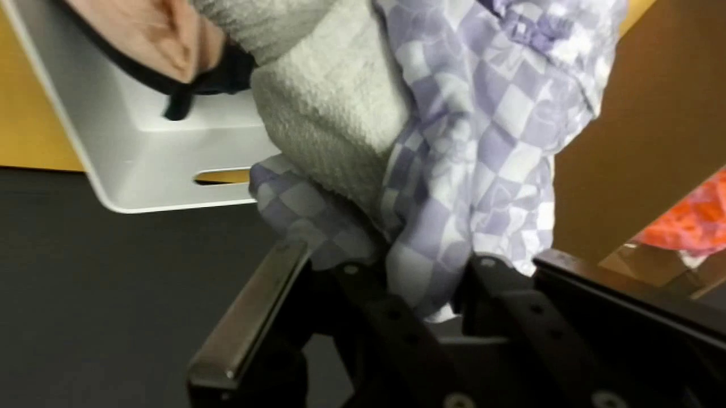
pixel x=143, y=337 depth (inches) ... 20.5
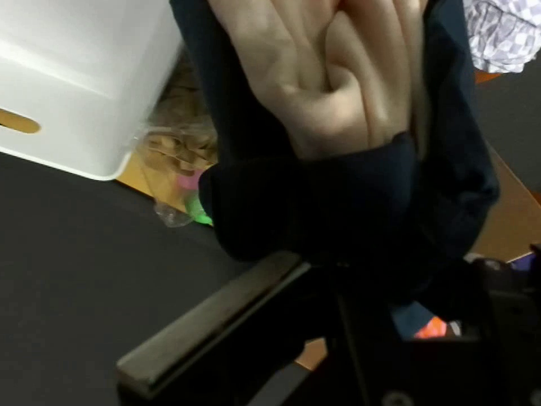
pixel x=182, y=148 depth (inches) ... 19.4
